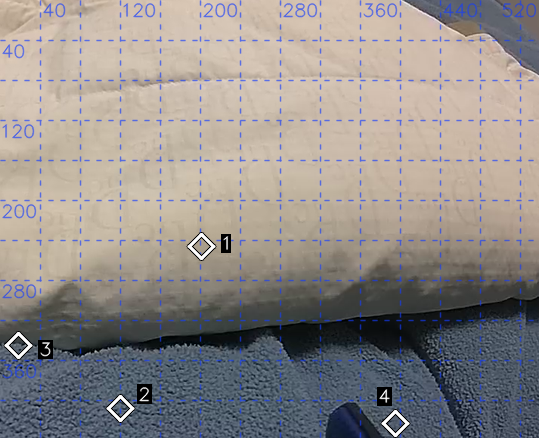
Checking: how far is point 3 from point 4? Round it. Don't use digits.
Five inches
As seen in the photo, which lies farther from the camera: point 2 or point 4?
Point 4
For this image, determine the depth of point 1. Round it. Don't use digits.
Five inches
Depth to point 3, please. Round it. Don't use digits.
Five inches
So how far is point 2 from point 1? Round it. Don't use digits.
Two inches
